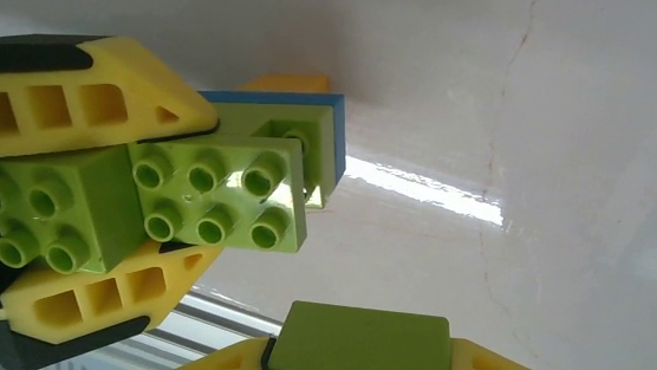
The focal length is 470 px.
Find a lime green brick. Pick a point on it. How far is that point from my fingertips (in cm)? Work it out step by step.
Where the fingertips would meet: pixel (356, 364), depth ≈ 9.4 cm
Lime green brick: pixel (62, 207), depth ≈ 11.4 cm
Ahead = object depth − fingertip depth = 11.4 − 9.4 = 2.0 cm
Right of the fingertips ≈ -7.3 cm
Down from the fingertips ≈ -3.1 cm
Total distance = √(ahead² + right² + down²) = √(2.0² + (-7.3)² + (-3.1)²) = 8.2 cm
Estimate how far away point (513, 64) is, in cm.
19.9
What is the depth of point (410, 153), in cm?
22.5
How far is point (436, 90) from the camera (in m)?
0.210
